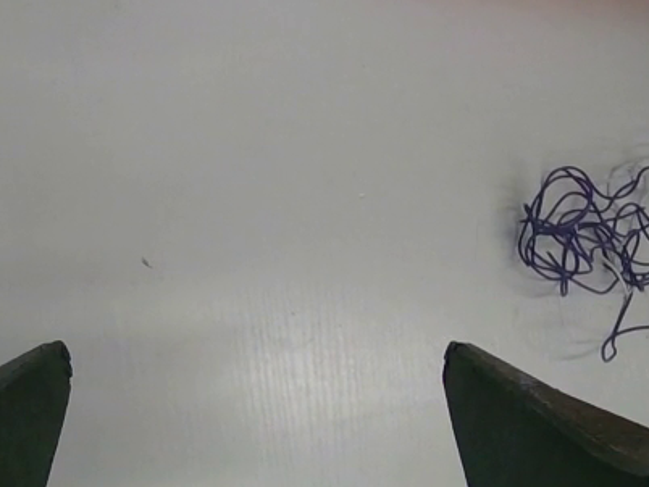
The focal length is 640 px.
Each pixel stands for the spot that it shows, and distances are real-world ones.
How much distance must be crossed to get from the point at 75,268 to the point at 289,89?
6.46 inches

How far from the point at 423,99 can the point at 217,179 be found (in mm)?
141

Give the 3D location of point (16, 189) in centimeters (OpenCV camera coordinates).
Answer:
(-16.9, -3.0, 33.5)

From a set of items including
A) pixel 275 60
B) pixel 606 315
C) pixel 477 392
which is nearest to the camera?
pixel 477 392

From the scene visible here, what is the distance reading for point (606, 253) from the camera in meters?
0.424

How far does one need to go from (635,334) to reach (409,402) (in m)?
0.159

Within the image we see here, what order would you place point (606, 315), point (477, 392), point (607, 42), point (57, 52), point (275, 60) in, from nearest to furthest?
point (477, 392)
point (57, 52)
point (275, 60)
point (606, 315)
point (607, 42)

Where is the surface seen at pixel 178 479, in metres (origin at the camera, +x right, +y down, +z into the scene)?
(-0.079, 0.129, 0.332)

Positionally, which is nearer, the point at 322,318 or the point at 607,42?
the point at 322,318

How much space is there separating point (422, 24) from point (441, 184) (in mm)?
103

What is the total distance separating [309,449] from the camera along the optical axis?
353 millimetres

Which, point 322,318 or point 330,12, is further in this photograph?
point 330,12

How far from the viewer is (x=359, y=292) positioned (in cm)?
37.6

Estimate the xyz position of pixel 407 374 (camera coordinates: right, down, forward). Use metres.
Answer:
(0.048, 0.078, 0.376)

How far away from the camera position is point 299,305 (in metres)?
0.365

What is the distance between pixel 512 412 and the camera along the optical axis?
11.2 cm

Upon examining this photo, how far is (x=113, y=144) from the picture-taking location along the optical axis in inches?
13.90

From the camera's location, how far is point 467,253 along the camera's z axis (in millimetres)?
399

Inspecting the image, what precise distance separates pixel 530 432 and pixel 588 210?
1.156 ft

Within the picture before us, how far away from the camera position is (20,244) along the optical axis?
33.1 centimetres

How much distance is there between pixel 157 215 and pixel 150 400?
0.340 ft

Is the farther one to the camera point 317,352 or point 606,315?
point 606,315

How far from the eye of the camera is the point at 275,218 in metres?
0.370
